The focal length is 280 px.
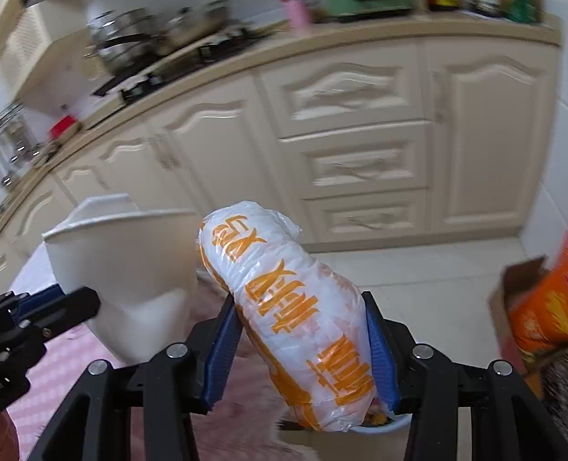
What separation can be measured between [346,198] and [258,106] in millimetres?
394

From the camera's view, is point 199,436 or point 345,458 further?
point 345,458

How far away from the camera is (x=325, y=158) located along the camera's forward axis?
30.50 inches

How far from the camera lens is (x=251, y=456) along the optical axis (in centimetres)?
28.0

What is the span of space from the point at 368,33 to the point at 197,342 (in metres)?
0.656

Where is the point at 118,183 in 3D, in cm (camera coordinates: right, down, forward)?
(-70.5, -19.5, 102.9)

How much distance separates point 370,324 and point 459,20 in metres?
0.695

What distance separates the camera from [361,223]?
940 mm

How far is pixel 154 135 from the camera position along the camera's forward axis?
0.818m

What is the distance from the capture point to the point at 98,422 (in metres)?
0.044

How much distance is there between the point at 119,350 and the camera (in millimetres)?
135

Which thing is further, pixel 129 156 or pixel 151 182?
pixel 151 182

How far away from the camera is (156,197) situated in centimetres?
104.3

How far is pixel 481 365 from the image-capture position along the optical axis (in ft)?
2.019

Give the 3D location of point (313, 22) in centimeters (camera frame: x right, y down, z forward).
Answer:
(9.4, -75.9, 81.3)

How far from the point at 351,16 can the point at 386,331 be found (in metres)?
0.781

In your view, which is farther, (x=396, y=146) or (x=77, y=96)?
(x=77, y=96)

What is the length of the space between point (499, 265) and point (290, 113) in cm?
88.7

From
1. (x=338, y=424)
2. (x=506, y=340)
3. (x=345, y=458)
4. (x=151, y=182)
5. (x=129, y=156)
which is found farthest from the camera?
(x=151, y=182)

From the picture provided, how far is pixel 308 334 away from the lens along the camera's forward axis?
96mm

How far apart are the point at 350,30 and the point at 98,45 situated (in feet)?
3.280

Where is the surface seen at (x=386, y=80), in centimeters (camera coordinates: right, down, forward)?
(23.8, -35.5, 56.4)

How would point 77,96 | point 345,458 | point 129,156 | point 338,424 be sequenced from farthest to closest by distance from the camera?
point 77,96 → point 129,156 → point 345,458 → point 338,424
